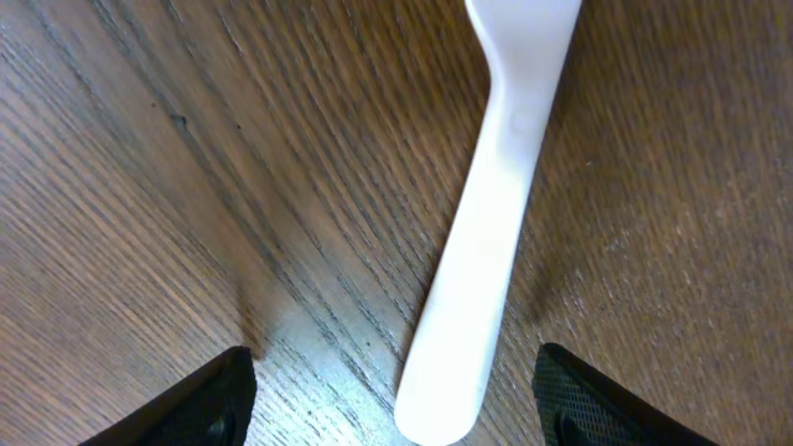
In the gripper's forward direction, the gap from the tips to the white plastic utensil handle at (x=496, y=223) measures 12 mm.
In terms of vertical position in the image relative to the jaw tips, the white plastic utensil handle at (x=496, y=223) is further up.
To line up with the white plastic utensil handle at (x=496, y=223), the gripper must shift right.
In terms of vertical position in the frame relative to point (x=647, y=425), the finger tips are further up.
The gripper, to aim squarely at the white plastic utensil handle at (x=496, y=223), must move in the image up.
